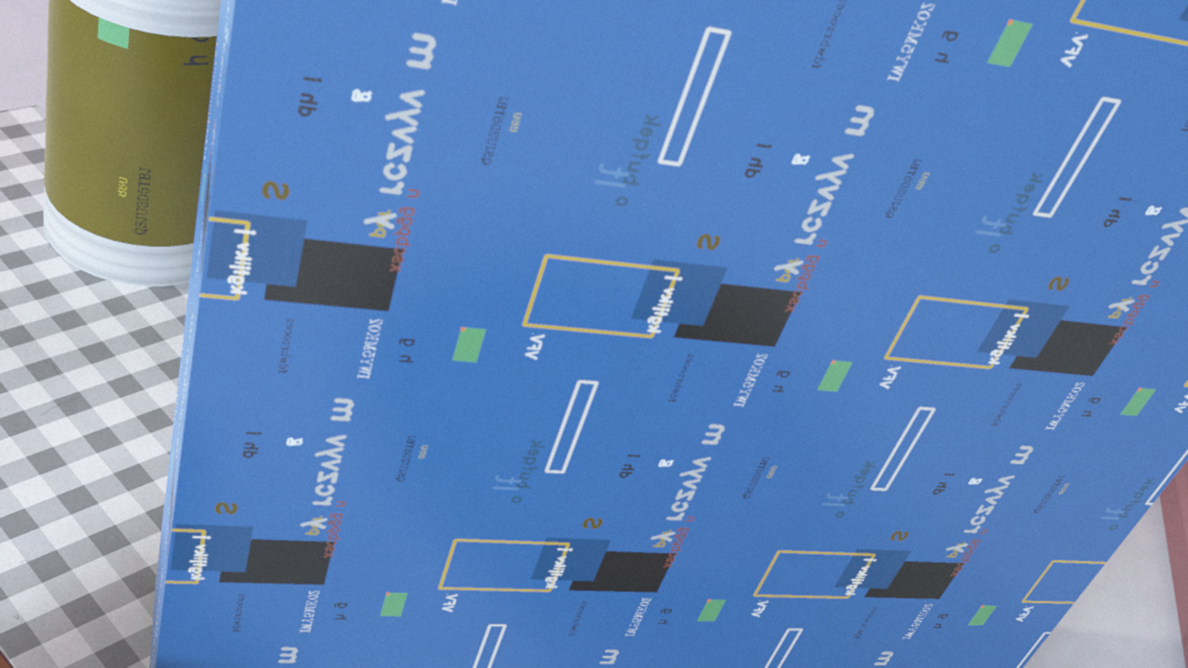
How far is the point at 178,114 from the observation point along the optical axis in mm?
354

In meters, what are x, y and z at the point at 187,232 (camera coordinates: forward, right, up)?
(0.382, -0.120, 0.030)

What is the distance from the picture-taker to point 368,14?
168mm

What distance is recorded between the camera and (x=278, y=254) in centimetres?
19.0

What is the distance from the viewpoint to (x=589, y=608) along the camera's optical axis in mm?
262

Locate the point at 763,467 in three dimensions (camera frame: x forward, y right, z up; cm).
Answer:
(24.3, 3.2, -2.5)

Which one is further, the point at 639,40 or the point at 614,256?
the point at 614,256

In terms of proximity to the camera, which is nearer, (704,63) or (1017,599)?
(704,63)

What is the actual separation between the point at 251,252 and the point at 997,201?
11.7 cm

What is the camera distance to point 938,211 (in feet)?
0.687

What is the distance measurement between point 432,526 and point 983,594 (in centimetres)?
12.8

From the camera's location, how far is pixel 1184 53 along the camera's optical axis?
198mm

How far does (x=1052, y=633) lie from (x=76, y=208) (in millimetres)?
311

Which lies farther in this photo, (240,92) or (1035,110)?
(1035,110)

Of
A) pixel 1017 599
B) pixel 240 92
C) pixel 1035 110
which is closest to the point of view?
pixel 240 92

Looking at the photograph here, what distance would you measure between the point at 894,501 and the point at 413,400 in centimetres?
10.2

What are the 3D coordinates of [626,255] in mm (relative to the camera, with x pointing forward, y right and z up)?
(203, 5, 12)

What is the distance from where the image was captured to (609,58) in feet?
0.588

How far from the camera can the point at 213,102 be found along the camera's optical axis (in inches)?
8.13

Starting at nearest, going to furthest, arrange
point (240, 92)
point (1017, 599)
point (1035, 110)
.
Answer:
point (240, 92) → point (1035, 110) → point (1017, 599)

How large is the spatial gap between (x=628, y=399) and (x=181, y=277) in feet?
0.704

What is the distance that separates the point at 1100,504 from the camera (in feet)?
0.893
